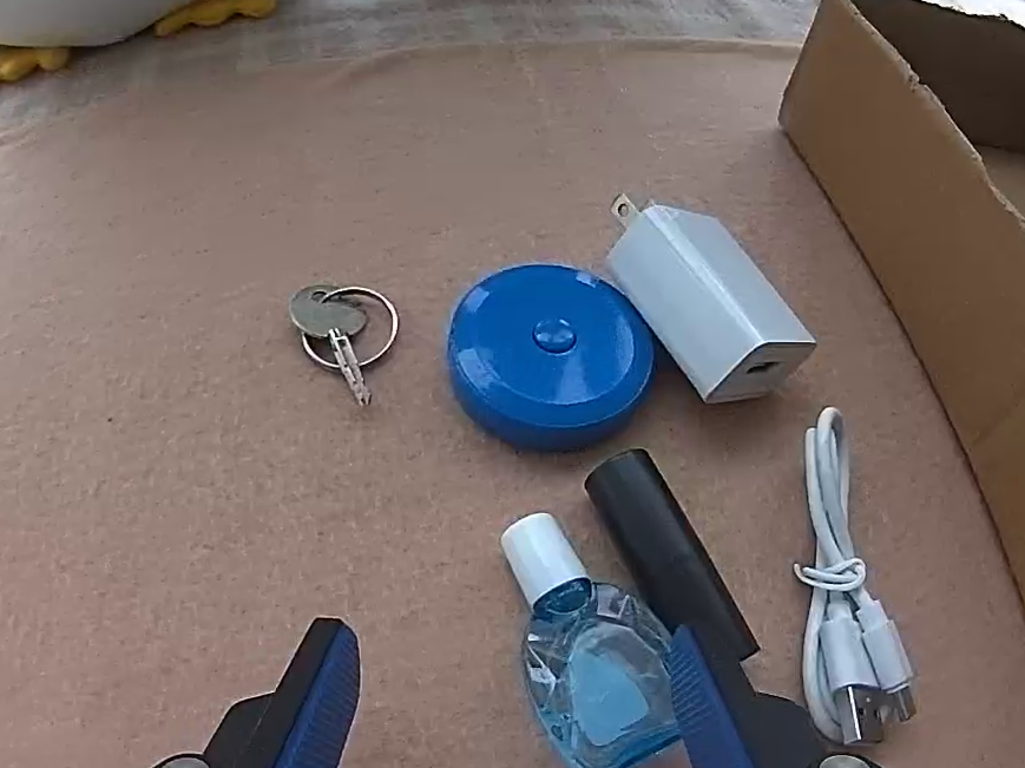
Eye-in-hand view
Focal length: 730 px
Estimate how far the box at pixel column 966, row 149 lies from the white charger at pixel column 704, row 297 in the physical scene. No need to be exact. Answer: 8 centimeters
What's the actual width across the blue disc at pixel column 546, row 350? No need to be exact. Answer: 5 centimeters
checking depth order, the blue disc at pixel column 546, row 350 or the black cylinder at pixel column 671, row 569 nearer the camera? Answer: the black cylinder
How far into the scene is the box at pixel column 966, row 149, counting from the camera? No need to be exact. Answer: 15 centimeters
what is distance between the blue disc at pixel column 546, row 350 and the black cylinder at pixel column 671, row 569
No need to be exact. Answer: 6 centimeters
